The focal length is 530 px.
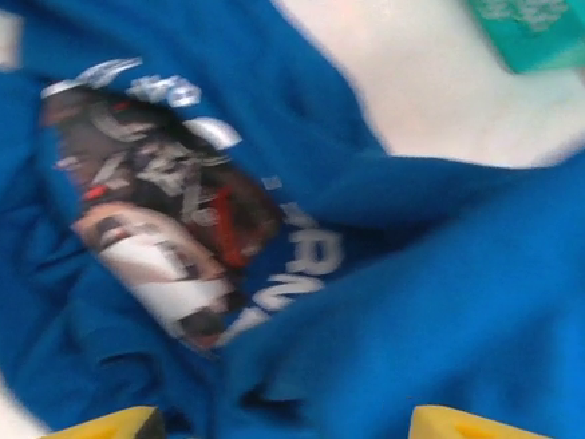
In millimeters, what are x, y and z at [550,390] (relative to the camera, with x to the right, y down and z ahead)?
(74, 49, 151)

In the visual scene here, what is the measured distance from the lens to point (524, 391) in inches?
6.03

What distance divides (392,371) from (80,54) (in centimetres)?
24.5

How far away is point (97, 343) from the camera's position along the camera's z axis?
0.24m

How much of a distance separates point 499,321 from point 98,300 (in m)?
0.18

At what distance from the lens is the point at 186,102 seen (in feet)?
0.88

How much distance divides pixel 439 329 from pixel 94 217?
171 millimetres

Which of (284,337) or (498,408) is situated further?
(284,337)

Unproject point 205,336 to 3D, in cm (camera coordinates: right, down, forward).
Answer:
(-4.2, 5.7, 25.3)

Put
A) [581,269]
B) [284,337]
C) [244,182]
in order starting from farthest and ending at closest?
1. [244,182]
2. [284,337]
3. [581,269]

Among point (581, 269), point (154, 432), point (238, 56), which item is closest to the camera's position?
point (154, 432)

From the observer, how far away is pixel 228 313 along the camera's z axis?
0.25 m

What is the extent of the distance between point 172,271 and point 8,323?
0.277ft

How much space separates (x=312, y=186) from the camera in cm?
28.0

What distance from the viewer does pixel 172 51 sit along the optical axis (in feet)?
1.03

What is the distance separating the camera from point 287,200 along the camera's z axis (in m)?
0.28

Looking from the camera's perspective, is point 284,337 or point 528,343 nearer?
point 528,343

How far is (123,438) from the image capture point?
2.98 inches

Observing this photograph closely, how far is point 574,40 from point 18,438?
572mm

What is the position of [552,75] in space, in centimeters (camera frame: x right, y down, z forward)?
(31.5, -17.5, 65.0)

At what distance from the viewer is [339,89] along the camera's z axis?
42.0 cm

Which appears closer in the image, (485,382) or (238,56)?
(485,382)

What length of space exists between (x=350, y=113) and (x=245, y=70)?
0.10 meters
